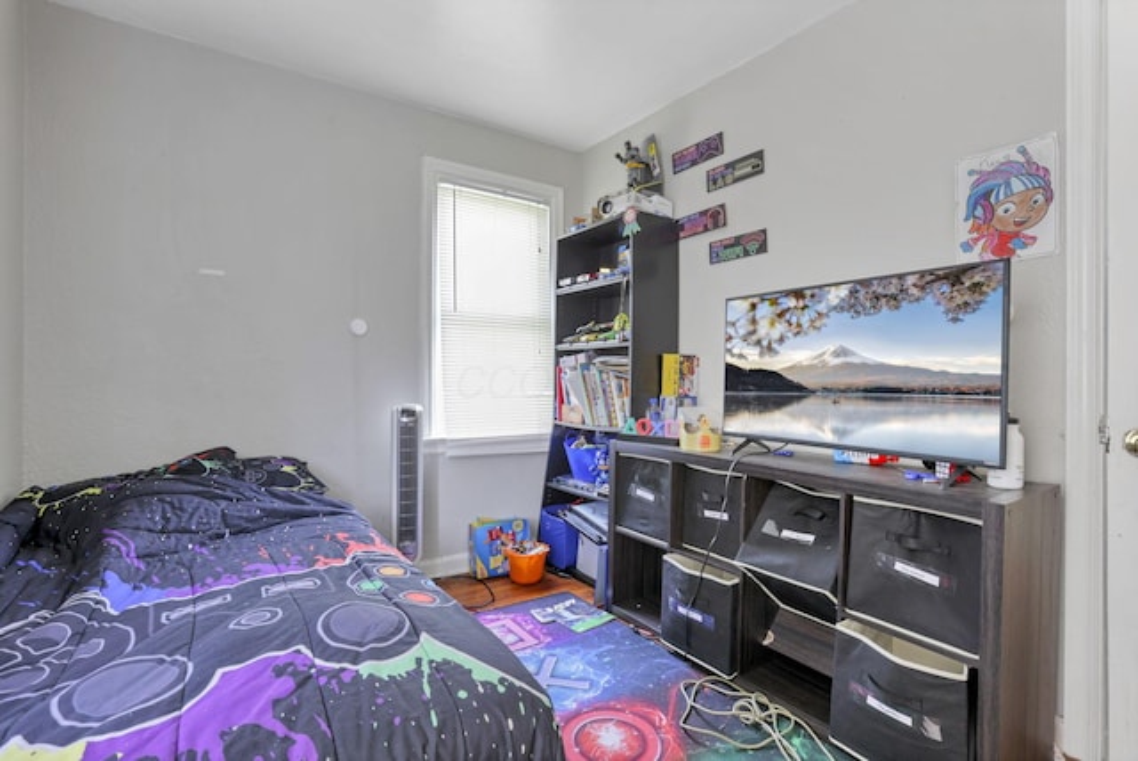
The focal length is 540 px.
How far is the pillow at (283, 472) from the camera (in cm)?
224.8
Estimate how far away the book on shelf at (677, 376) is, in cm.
252.1
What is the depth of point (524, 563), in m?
2.68
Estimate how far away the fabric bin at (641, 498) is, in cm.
217.2
